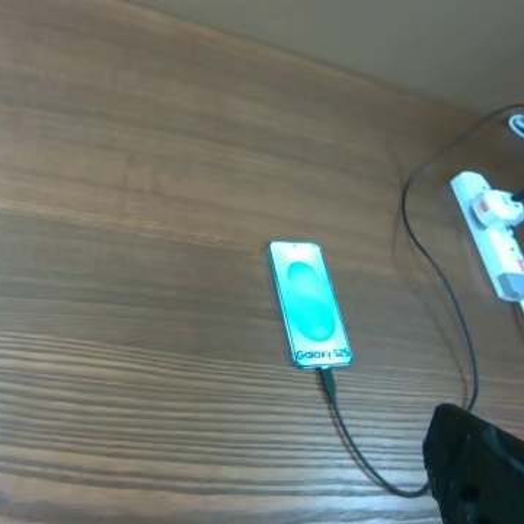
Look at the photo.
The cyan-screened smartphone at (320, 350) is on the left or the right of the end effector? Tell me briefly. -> My answer: right.
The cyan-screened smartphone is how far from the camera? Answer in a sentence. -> I'd say 48.6 cm.
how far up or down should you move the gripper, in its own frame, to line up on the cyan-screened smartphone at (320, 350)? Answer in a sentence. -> The gripper should go 22.2 cm down.
